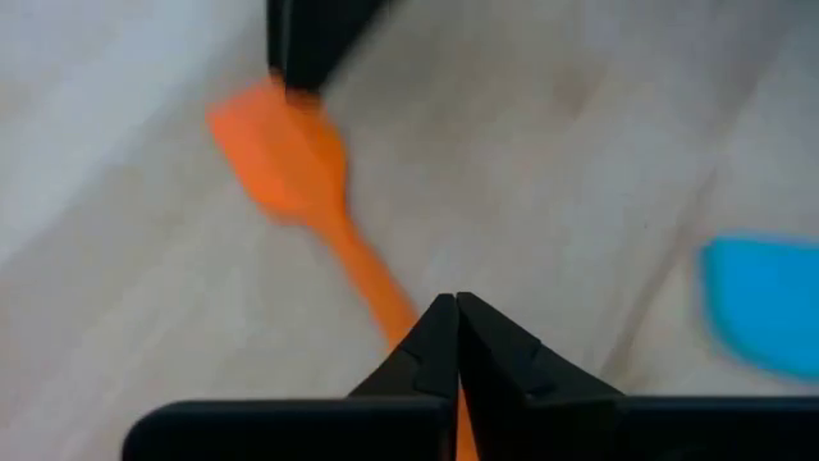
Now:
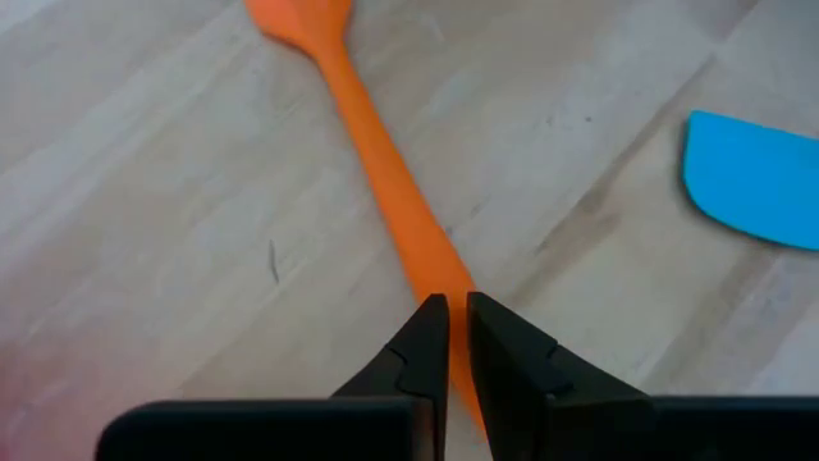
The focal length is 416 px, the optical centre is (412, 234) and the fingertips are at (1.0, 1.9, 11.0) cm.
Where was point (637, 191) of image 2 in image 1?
[668, 337]
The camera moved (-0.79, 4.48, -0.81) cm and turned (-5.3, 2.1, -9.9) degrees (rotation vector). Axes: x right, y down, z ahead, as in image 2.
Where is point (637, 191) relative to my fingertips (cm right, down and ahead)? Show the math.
Same point in image 1: (668, 337)
Lens distortion: small
Corrected for the turn = (668, 337) rotated by (5.3, -2.1, 9.9) degrees = (625, 335)
Shift in y = 335 − 191 = 144 px
Pixels from centre = 335 − 234 = 101 px
Depth = (focal length × move down − pixels from centre × move ahead) / shift = (416 × 4.48 − 101 × (-0.81)) / 144 = (1863.68 − (-81.81)) / 144 = 1945.49 / 144 = 13.5 cm
Right of the camera = (x − centre x) × depth / focal length = (637 − 412) × 13.5 / 416 = 7.3 cm
Down from the camera = (y − centre y) × depth / focal length = (191 − 234) × 13.5 / 416 = -1.4 cm
Offset = (right, down, depth) − fingertips = (7.3, -1.4, 13.5) − (1.0, 1.9, 11.0) = (6.3, -3.3, 2.5) cm
Between the fingers? no
